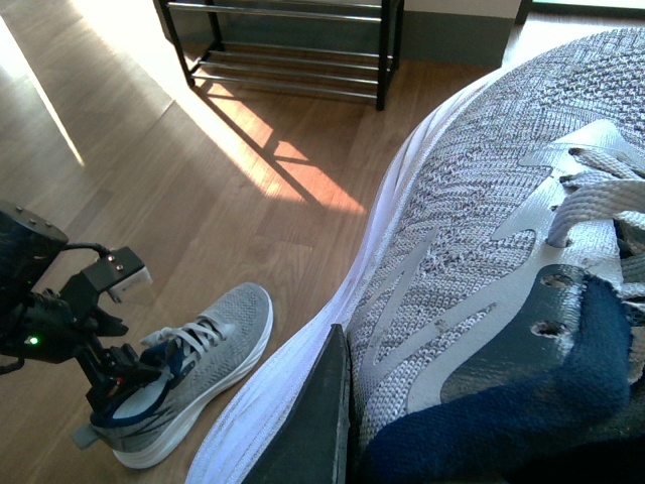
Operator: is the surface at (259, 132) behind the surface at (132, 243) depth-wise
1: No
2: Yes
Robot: 2: Yes
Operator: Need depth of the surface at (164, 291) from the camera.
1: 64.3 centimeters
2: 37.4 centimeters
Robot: 1: 64.3 centimeters
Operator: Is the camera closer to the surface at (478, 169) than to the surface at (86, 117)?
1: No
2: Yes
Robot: 2: Yes
